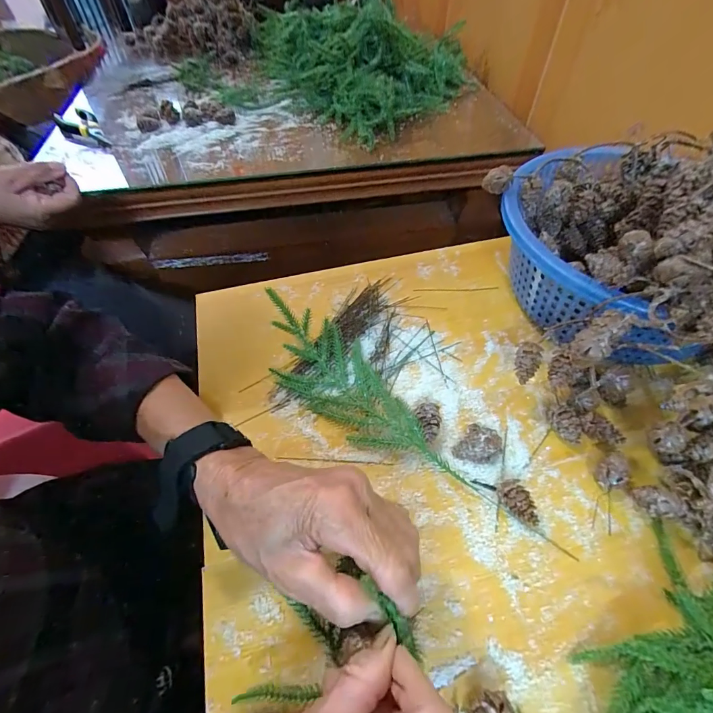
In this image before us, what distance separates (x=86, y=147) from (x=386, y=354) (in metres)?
0.630

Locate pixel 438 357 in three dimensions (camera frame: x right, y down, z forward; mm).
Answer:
(85, 1, 400)

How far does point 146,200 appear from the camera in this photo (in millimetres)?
572

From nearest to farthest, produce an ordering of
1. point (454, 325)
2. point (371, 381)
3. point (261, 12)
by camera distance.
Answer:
point (371, 381)
point (454, 325)
point (261, 12)

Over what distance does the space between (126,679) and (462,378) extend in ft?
1.141

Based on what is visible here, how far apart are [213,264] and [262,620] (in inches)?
23.17

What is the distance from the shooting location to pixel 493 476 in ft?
1.062

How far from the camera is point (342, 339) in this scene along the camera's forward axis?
40.1cm

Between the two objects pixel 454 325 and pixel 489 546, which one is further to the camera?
pixel 454 325

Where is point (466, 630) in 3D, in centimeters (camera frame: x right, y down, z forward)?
(7.4, 18.6, 26.3)

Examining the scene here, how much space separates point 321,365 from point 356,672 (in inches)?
9.94

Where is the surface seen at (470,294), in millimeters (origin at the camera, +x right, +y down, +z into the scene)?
(136, -73, 460)

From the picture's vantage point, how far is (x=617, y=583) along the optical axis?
27.9 centimetres

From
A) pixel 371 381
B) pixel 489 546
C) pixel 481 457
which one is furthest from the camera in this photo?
pixel 371 381

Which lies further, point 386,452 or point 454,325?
point 454,325

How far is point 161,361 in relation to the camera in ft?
0.971

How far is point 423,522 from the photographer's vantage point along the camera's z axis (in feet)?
1.000

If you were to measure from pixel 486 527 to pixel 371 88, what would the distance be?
64.6 centimetres

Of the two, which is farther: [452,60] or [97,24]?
[97,24]

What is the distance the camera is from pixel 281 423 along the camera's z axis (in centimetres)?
35.9

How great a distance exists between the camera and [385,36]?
0.633 m

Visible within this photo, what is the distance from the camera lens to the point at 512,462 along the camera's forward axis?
332 mm

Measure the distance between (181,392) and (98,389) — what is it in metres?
0.052
